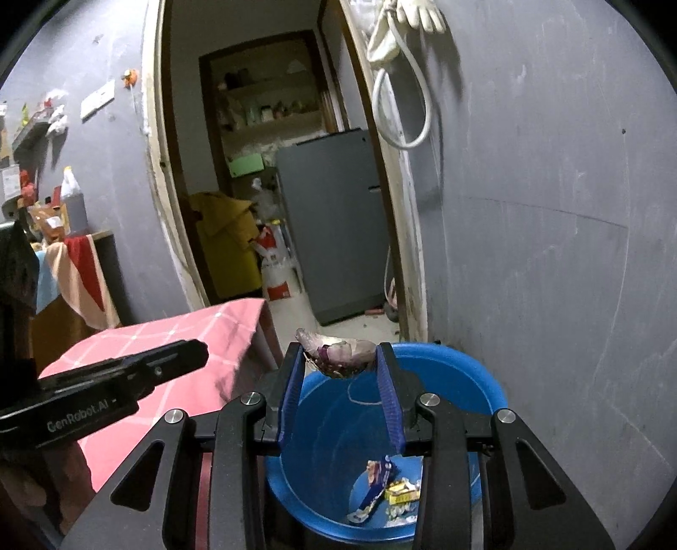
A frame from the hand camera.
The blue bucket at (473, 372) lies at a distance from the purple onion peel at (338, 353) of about 23.8 centimeters.
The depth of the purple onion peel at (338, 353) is 10.9 centimeters.
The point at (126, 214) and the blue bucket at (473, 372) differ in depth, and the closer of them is the blue bucket at (473, 372).
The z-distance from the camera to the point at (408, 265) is 84.3 centimeters.
